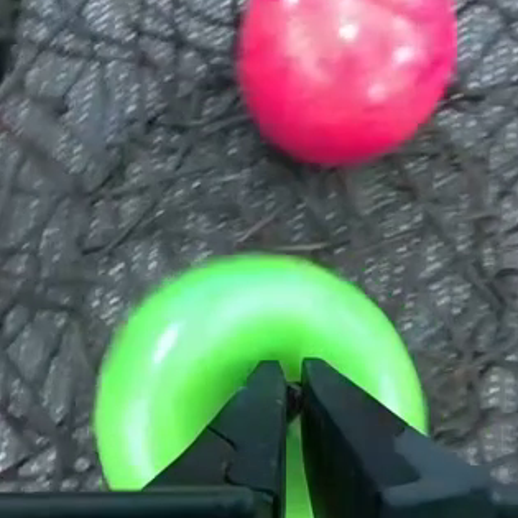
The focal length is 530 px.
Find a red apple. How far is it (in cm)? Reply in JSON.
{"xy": [349, 51], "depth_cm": 17.9}
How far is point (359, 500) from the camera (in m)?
0.065
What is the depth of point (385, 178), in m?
0.256
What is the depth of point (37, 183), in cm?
24.1
